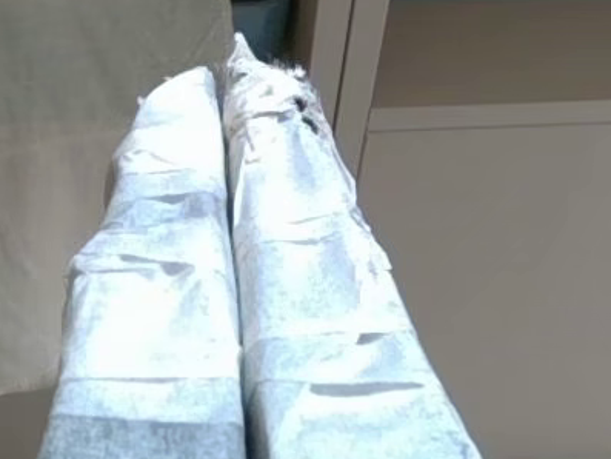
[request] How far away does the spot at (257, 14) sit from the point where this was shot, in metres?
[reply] 0.446 meters.
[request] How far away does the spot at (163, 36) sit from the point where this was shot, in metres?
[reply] 0.437 meters.
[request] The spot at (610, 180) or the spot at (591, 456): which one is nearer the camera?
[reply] The spot at (610, 180).
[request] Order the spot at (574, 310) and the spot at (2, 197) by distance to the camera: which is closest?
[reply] The spot at (2, 197).
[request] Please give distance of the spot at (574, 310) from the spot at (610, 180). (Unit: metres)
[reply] 0.107 meters.
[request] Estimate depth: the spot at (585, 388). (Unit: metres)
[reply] 0.678 meters.
